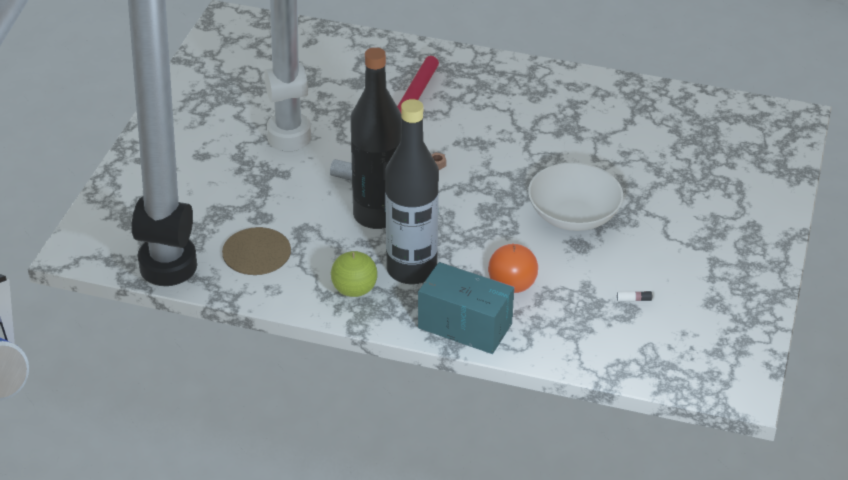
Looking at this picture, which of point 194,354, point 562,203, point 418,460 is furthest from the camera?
point 194,354

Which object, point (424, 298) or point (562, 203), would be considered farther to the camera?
point (562, 203)

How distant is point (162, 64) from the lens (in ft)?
7.333

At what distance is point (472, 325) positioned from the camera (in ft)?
7.616

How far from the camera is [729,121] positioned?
2.742 metres

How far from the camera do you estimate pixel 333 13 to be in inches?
181.86

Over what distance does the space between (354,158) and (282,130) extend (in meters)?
0.234

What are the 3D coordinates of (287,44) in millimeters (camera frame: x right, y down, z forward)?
(-209, -299, 2535)

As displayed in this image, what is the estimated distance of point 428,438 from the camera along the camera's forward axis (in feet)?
11.364

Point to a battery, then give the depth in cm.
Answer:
(634, 296), 241.4 cm

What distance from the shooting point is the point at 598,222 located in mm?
2492

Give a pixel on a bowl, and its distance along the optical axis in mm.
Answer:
[575, 196], 2590 mm

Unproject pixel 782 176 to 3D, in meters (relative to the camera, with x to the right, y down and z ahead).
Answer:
(0.570, -0.101, 2.638)

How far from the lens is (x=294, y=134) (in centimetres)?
265.3

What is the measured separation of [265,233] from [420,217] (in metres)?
0.286

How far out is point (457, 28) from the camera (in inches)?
179.91

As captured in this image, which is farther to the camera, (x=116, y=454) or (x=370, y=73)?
(x=116, y=454)

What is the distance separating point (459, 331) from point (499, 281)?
108mm

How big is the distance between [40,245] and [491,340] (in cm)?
186.8
